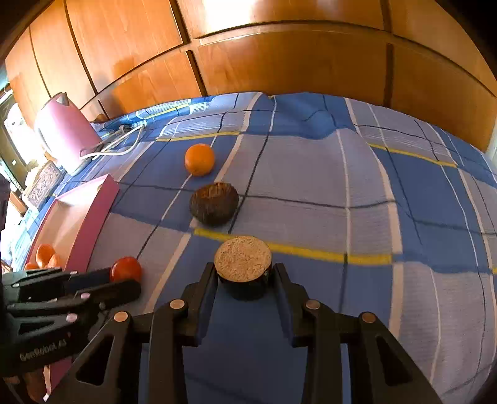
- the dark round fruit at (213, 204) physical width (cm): 4
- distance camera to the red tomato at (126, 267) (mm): 129
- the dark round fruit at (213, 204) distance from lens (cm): 16
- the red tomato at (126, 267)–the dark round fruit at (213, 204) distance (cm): 9
